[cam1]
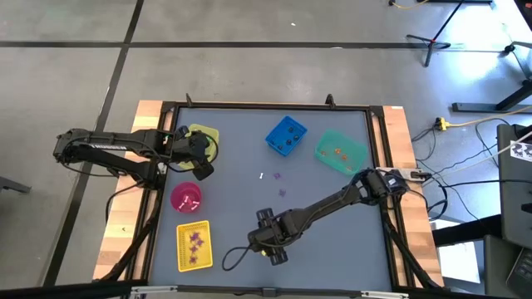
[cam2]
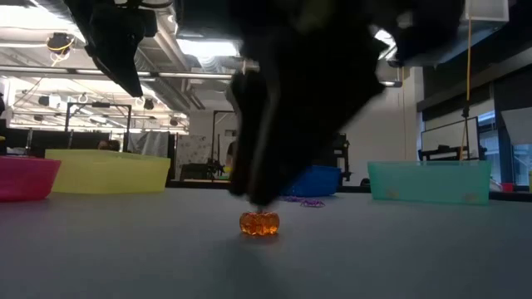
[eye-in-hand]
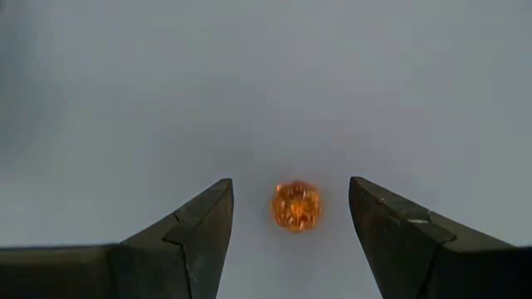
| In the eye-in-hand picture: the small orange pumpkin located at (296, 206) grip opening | 0.023 meters |
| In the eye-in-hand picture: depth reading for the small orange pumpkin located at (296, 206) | 0.124 meters |
